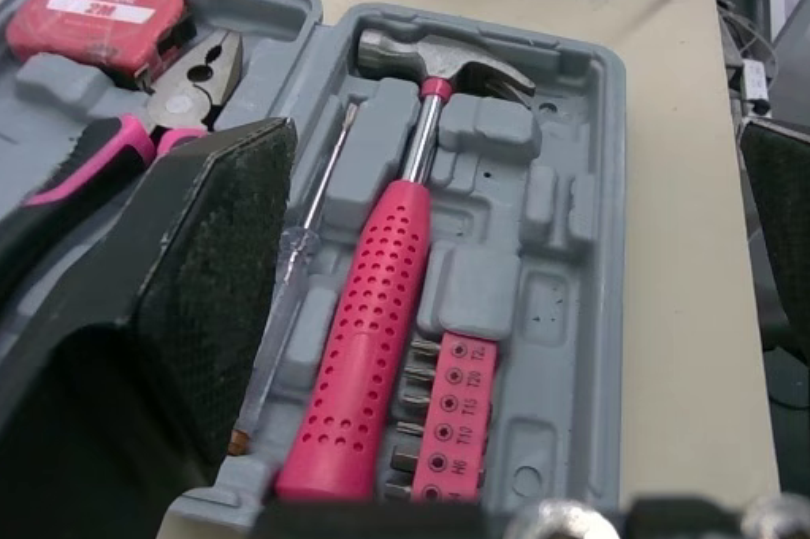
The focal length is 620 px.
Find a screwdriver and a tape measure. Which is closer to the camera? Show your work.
Screwdriver: pixel (298, 244), depth: about 19.6 cm
Tape measure: pixel (114, 18), depth: about 23.1 cm
Comparison: 19.6 < 23.1
Closer: screwdriver
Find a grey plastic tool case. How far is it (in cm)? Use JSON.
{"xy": [527, 184], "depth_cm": 22.7}
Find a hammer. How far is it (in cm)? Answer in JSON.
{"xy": [333, 454], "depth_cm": 15.3}
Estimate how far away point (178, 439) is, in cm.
6.3
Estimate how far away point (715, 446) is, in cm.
18.9
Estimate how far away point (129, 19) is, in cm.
23.1
